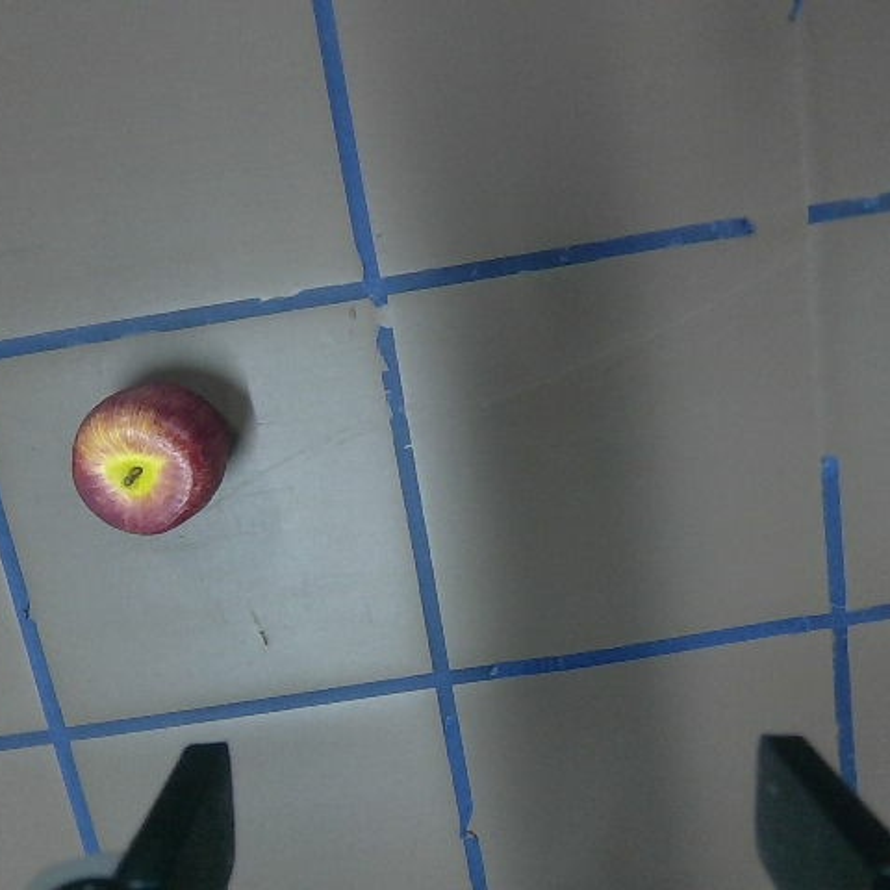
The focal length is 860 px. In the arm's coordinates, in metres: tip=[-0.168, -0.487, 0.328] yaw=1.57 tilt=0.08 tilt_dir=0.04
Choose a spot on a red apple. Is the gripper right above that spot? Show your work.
Red apple: pixel (151, 449)
Spot straight below the gripper: (446, 438)
Error right in the image ≈ -0.148 m
Error up in the image ≈ 0.009 m
Image right, in the arm's axes = (cos(yaw), sin(yaw)) = (cos(1.57), sin(1.57)) = (0.001, 1.000)
Image up, in the arm's axes = (-sin(yaw), cos(yaw)) = (-1.000, 0.001)
Move = error right · image right + error up · image up = -0.148 · (0.001, 1.000) + 0.009 · (-1.000, 0.001) = (-0.009, -0.148) m
New position = tip + move = (-0.168, -0.487) + (-0.009, -0.148) = (-0.177, -0.635) m
Length of the move = √((-0.009)² + (-0.148)²) = 0.148 m
Lined up (within 0.02 m)? 0.148 ≥ 0.02, so no
